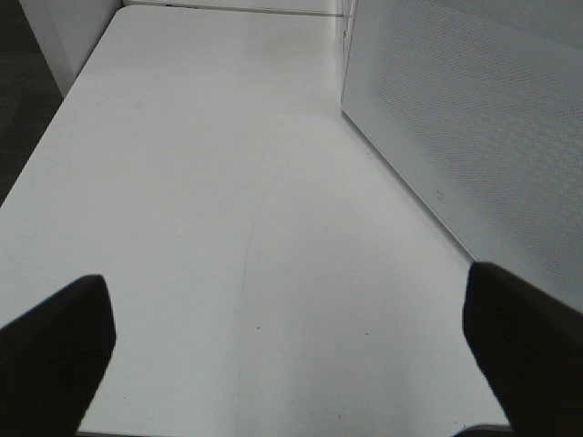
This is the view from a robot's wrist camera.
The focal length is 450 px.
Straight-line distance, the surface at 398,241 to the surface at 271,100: 24.9 centimetres.
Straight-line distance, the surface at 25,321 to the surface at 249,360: 29.3 centimetres.
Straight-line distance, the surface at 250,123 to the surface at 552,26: 33.8 centimetres.
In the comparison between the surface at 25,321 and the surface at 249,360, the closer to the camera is the surface at 25,321.
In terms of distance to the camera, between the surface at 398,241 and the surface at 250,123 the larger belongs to the surface at 250,123.
